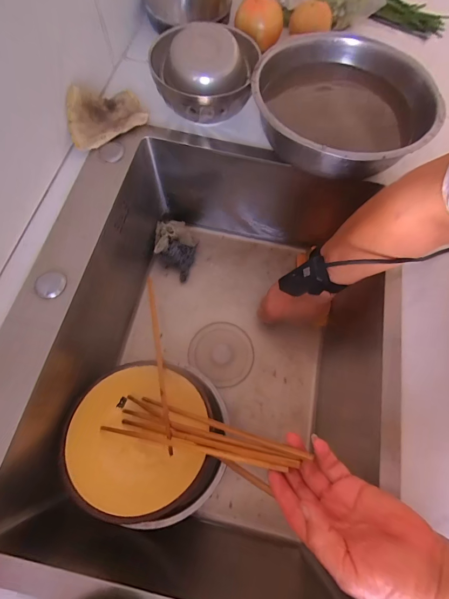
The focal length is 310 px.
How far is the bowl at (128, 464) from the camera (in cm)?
40.0
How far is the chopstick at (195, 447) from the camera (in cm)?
36.5
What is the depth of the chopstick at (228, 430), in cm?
37.1
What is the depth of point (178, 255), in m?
0.547
